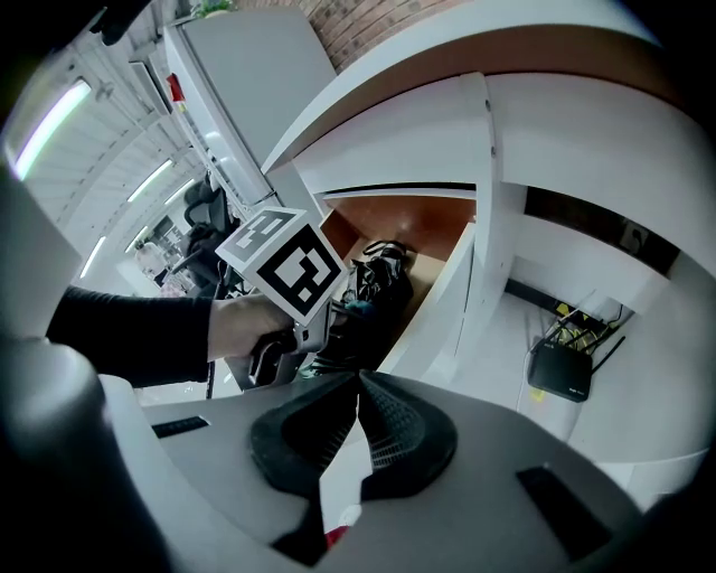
Along the camera's viewing axis, the umbrella at pixel x=380, y=274 is 23.2 cm out.
The estimated distance from the umbrella at pixel x=380, y=274 to the surface at x=356, y=291 is 4.4 cm.
The photo places the surface at x=319, y=307 at a depth of 13.7 cm.
In camera coordinates, the surface at x=471, y=159 has a depth of 8.7 cm.
The range from the camera to the surface at x=234, y=253 is 10.5 cm.
The surface at x=356, y=291 has a depth from the camera of 24.5 cm.
As the crow flies, the surface at x=471, y=159 to the surface at x=319, y=307 is 16.1 cm.
Relative to the camera, the surface at x=263, y=259 sits at a depth of 9.8 cm.
